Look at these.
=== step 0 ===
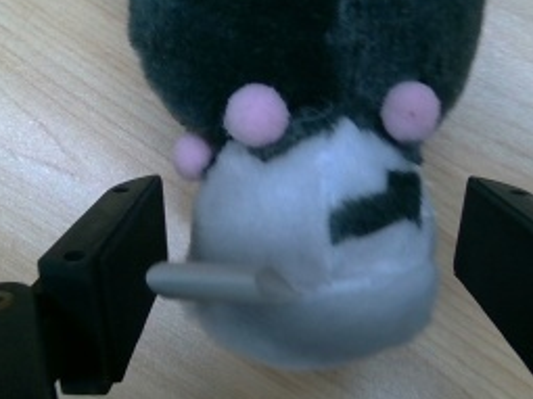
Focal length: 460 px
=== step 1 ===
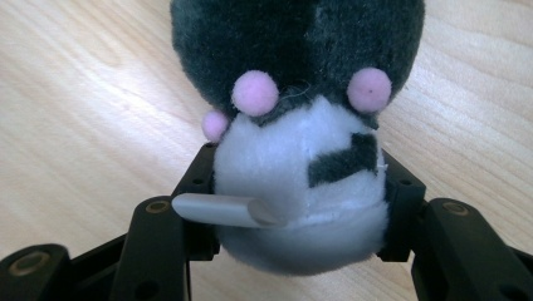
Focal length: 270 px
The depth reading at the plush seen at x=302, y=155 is 6 cm.
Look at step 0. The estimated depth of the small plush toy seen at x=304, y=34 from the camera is 8 cm.
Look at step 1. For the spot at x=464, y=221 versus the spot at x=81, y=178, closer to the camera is the spot at x=464, y=221.
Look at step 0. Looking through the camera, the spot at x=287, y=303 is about 7 cm away.
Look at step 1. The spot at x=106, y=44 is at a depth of 14 cm.
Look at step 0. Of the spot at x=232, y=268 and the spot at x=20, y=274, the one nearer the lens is the spot at x=232, y=268.
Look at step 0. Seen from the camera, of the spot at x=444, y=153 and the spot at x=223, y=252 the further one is the spot at x=444, y=153.
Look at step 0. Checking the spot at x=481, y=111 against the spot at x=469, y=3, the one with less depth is the spot at x=469, y=3.
